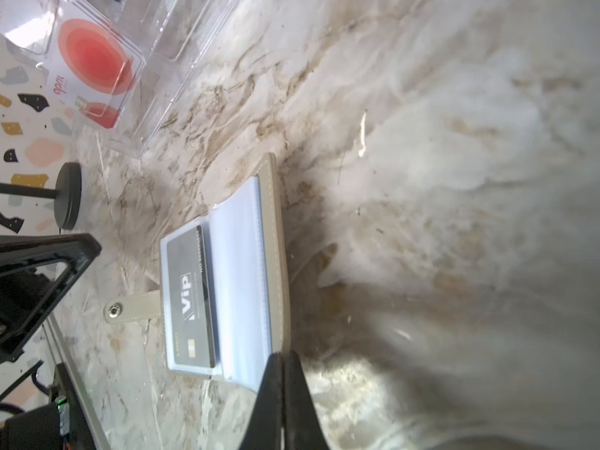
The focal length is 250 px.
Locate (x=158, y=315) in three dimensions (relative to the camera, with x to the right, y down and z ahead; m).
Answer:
(-0.122, 0.073, 0.209)

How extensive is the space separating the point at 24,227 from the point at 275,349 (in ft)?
2.24

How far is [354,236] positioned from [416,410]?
64 millimetres

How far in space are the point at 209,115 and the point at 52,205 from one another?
22.56 inches

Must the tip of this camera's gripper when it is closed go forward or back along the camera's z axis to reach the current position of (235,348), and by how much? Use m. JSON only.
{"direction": "forward", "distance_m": 0.033}

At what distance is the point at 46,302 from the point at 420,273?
0.741 feet

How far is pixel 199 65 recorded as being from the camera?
0.20m

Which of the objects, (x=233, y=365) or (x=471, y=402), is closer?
(x=471, y=402)

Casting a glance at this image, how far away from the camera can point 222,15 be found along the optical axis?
184 mm

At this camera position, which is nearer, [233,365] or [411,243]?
[411,243]

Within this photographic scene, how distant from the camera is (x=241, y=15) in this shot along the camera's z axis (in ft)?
0.56

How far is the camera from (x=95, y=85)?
215 millimetres

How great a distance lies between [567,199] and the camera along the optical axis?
7.7 cm

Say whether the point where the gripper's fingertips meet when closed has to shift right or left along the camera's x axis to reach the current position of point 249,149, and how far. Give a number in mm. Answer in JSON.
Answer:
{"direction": "left", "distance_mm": 27}

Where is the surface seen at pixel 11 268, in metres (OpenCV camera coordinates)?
(-0.175, 0.025, 0.141)

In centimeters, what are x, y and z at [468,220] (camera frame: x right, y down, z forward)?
(5.7, -0.2, 9.0)

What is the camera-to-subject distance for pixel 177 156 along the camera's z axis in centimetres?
21.2

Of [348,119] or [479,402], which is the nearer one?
[479,402]

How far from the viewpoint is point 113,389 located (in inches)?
10.47

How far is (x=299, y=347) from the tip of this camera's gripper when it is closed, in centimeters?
3.3

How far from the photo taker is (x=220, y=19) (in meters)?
0.18

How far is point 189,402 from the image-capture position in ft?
0.59

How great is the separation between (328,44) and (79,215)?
1.559 ft

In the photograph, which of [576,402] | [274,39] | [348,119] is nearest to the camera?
[576,402]

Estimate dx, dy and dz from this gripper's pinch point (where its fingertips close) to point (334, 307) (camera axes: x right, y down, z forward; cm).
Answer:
(2.1, -1.5, 2.2)

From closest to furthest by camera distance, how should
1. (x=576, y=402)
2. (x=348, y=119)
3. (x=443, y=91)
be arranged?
(x=576, y=402), (x=443, y=91), (x=348, y=119)
